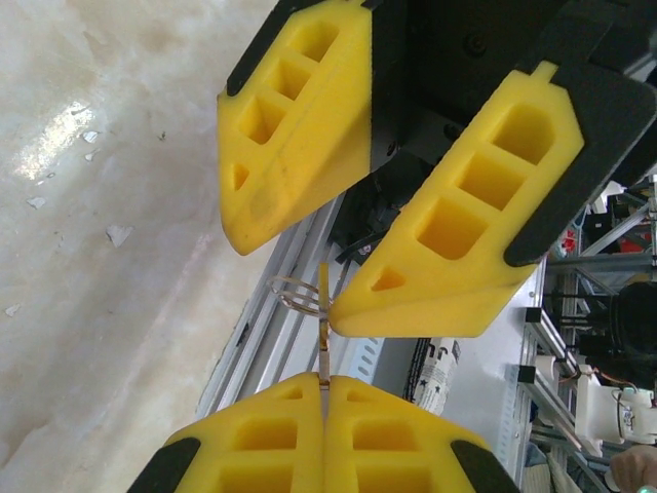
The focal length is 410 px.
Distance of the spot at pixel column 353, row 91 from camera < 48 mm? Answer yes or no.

No

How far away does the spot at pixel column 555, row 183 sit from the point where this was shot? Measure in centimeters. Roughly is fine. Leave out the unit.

7

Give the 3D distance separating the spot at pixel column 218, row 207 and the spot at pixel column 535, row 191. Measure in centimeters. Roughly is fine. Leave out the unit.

24

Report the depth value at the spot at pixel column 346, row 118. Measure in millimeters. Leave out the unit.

112

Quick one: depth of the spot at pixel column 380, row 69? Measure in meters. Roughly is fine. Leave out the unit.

0.11

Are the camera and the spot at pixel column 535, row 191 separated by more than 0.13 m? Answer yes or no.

No

